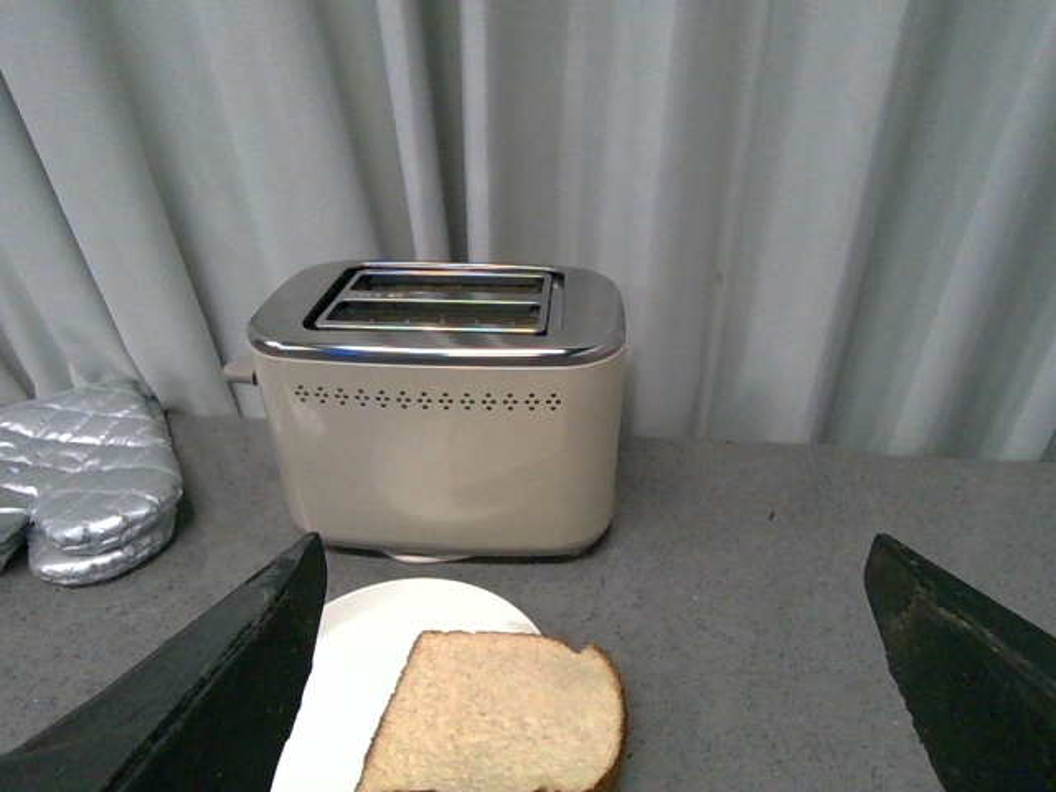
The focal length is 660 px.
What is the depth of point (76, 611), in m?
0.458
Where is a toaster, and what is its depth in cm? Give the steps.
Position in the image: (446, 396)
Opposite edges: (264, 410), (621, 410)
Size in the image = 621 - 264 = 357 px
Real size: about 23.7 cm
Depth = focal length * real size / size in the image = 660 * 23.7 / 357 = 43.8 cm
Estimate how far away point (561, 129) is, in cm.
54.9
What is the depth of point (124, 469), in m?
0.527
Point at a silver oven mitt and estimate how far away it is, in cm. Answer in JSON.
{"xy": [89, 469], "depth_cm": 54.1}
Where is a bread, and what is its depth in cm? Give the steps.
Position in the image: (492, 710)
Opposite edges: (385, 711), (624, 711)
Size in the image = 624 - 385 = 239 px
Real size: about 13.6 cm
Depth = focal length * real size / size in the image = 660 * 13.6 / 239 = 37.6 cm
